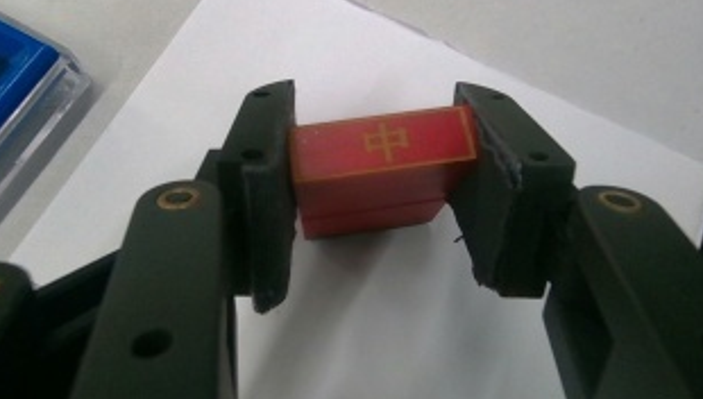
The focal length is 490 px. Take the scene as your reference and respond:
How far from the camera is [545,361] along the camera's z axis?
0.388 feet

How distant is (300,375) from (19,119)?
90 mm

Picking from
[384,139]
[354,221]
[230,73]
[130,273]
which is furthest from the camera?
[230,73]

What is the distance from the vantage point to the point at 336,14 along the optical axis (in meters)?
0.14

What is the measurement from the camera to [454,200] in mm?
95

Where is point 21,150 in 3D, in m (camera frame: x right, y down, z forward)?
(-0.082, -0.012, 0.120)

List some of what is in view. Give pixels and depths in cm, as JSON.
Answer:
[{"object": "white paper sheet", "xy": [393, 354], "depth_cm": 11.7}]

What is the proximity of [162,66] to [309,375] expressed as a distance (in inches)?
3.52

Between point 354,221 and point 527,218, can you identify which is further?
point 354,221

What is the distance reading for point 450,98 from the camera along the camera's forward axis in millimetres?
135

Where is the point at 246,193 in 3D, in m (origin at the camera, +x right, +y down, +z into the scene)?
(-0.016, -0.001, 0.073)

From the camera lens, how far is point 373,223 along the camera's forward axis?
114 millimetres

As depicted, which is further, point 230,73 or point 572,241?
point 230,73

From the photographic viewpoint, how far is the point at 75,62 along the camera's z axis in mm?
122

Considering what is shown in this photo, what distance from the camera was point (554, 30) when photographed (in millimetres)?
144

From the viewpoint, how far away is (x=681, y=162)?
0.439 feet

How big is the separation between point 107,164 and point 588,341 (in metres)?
0.11

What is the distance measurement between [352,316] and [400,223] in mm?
25
